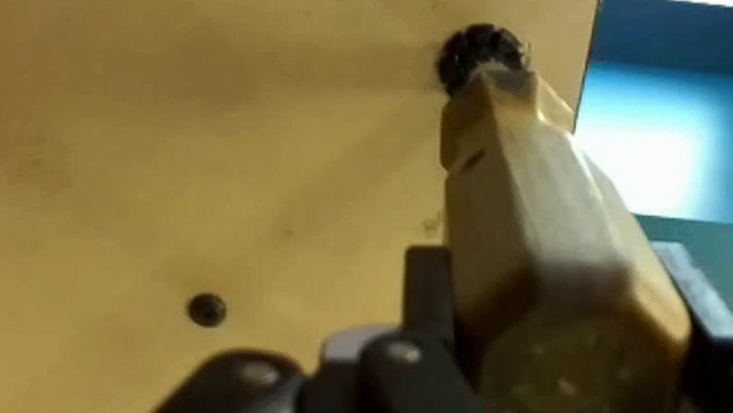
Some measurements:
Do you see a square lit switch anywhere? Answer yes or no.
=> No
At which pixel can you see a faceted wooden grip, and how far away, in m?
=> x=536, y=213, 0.150 meters
